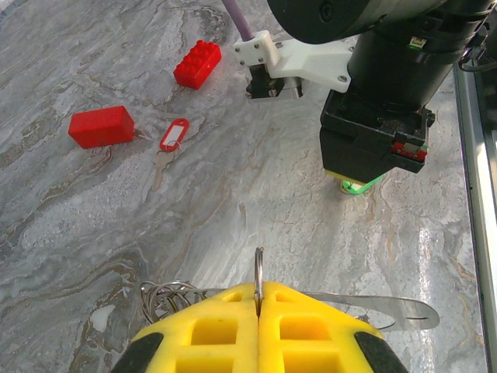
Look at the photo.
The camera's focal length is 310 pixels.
Does the studded red plastic block near (197, 65) measure wider than 4.8 centimeters across? (Y/N)
N
Work out how long the studded red plastic block near (197, 65) is. Measure in centimetres.
6.6 centimeters
How far into the scene is the red-and-white key, counting from the camera (centimetres)?
33.6 centimeters
distance camera the studded red plastic block near (197, 65)
Measure in centimetres.
37.0 centimeters
